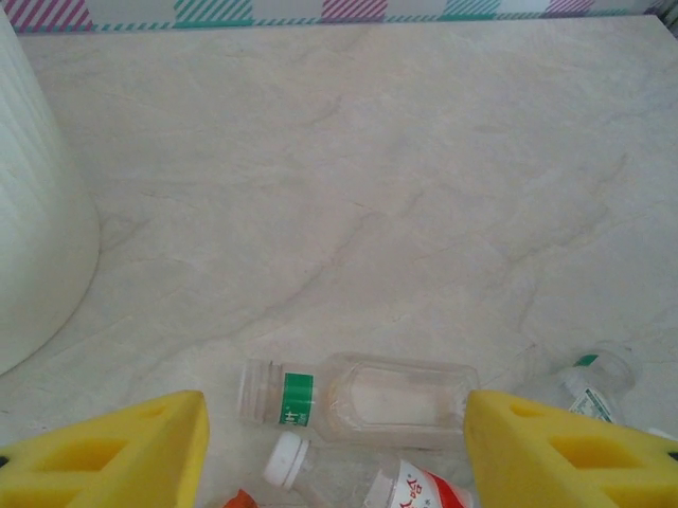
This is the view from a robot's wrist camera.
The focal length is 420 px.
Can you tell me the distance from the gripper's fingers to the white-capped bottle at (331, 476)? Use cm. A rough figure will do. 23
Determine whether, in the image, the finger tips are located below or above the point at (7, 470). above
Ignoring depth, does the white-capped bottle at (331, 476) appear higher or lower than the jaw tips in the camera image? lower
